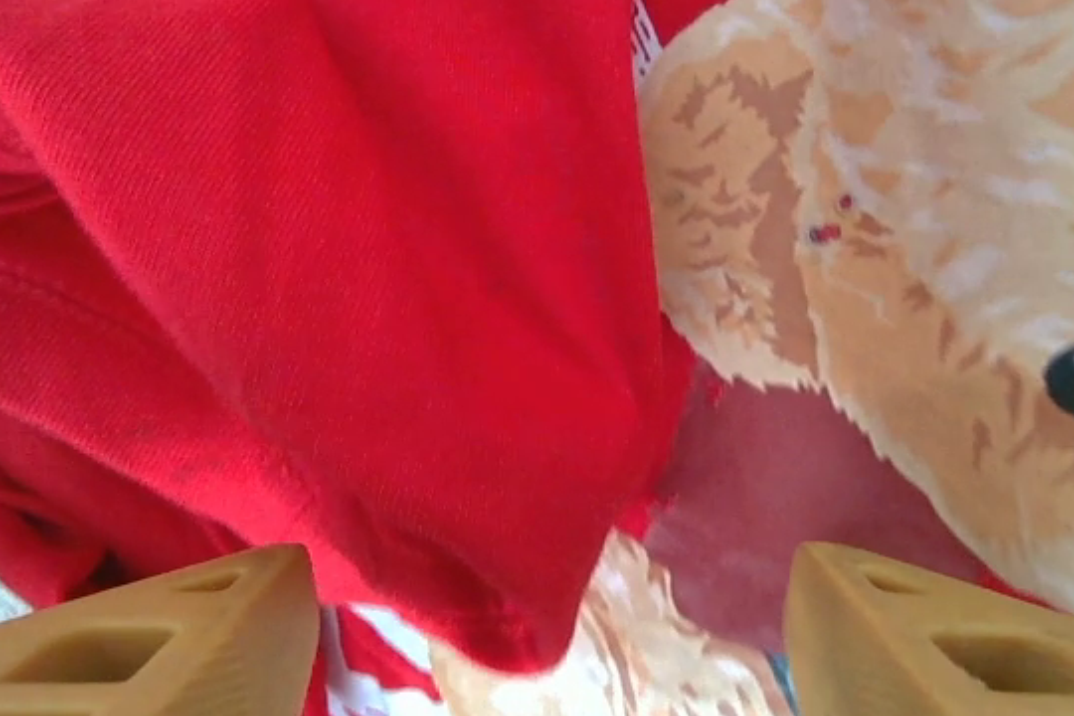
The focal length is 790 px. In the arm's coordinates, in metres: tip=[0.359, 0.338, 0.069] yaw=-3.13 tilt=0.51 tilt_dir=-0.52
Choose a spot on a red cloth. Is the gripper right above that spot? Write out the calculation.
Red cloth: pixel (283, 243)
Going straight down, the gripper lands at: (552, 579)
Offset right in the picture ≈ -0.022 m
Offset up in the picture ≈ 0.041 m
Picture right, in the arm's axes = (cos(yaw), sin(yaw)) = (cos(-3.13), sin(-3.13)) = (-1.000, -0.012)
Picture up, in the arm's axes = (-sin(yaw), cos(yaw)) = (0.012, -1.000)
Move = offset right × picture right + offset up × picture up = -0.022 × (-1.000, -0.012) + 0.041 × (0.012, -1.000) = (0.022, -0.041) m
Target = tip + move = (0.359, 0.338) + (0.022, -0.041) = (0.381, 0.297) m
Distance to move = √(0.022² + (-0.041)²) = 0.047 m
Lined up (within 0.02 m)? 0.047 ≥ 0.02, so no
